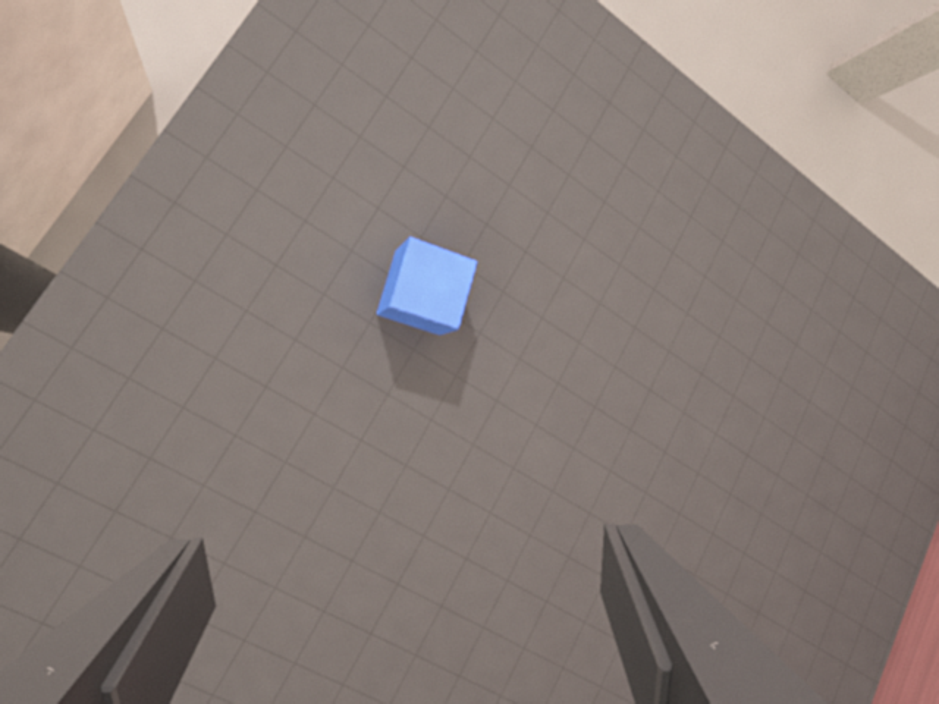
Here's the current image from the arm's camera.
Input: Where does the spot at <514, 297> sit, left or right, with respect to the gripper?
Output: right
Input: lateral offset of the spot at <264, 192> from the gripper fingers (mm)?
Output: 108 to the left
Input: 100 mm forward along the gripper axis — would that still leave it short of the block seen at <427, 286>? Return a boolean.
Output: true
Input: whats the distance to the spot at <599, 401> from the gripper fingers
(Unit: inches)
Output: 15
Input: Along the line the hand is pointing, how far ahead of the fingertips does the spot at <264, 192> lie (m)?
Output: 0.32
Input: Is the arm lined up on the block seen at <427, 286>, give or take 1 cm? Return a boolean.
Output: false
